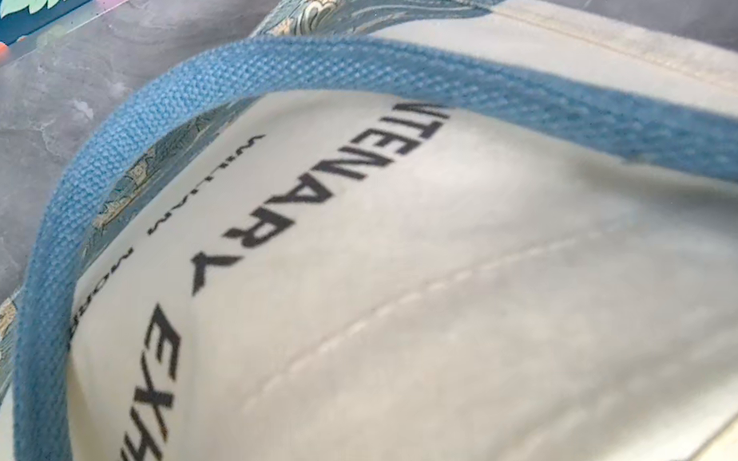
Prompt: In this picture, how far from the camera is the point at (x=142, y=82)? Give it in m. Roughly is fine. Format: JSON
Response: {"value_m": 0.38}

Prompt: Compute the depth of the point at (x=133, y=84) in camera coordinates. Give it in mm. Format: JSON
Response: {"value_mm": 382}

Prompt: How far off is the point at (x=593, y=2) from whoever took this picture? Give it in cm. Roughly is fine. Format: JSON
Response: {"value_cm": 40}

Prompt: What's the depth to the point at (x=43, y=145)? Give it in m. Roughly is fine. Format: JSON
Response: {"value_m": 0.36}

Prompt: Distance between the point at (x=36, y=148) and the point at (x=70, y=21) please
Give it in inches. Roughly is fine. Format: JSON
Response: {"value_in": 5}

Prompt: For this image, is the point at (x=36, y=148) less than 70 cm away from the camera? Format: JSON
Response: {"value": true}

